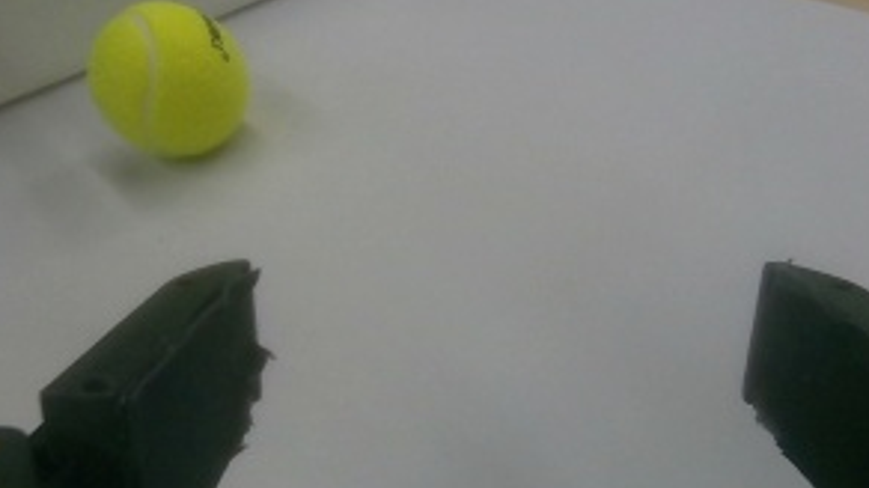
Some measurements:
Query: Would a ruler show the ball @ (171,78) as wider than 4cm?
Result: Yes
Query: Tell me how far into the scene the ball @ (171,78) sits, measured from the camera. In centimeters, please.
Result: 26
